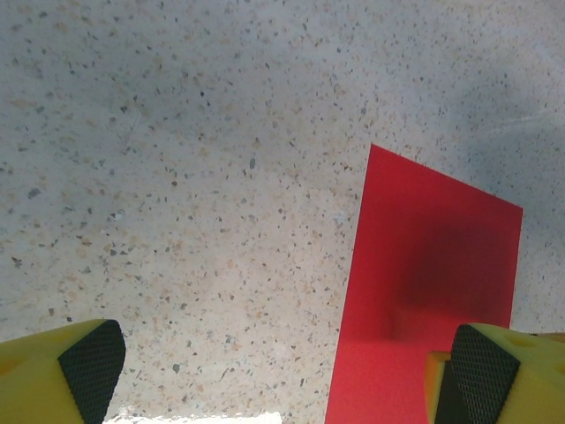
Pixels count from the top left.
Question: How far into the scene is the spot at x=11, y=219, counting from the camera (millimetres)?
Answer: 130 mm

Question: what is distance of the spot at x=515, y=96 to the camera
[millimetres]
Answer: 302 mm

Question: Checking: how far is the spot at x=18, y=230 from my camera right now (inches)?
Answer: 5.1 in

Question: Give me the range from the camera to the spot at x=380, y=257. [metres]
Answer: 0.223 m

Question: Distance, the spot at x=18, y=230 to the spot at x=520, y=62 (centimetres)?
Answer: 38.9 cm

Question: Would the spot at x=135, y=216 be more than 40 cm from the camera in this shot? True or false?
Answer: false

